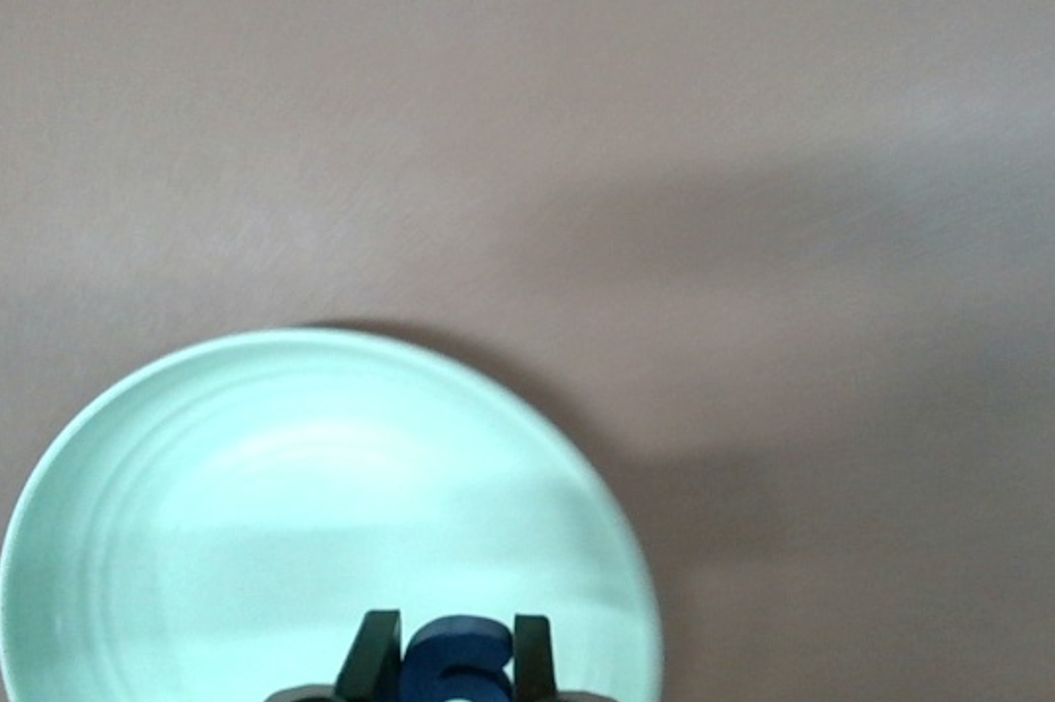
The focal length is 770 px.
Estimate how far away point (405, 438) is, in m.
0.23
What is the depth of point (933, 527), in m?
0.23
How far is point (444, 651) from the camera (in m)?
0.15
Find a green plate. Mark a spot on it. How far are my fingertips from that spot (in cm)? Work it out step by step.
Where the fingertips would meet: at (455, 679), depth ≈ 16.4 cm
Green plate: at (271, 486), depth ≈ 23.9 cm
Ahead = object depth - fingertip depth = 23.9 - 16.4 = 7.5 cm
Right of the fingertips ≈ -6.2 cm
Down from the fingertips ≈ -3.2 cm
Total distance = √(ahead² + right² + down²) = √(7.5² + (-6.2)² + (-3.2)²) = 10.2 cm
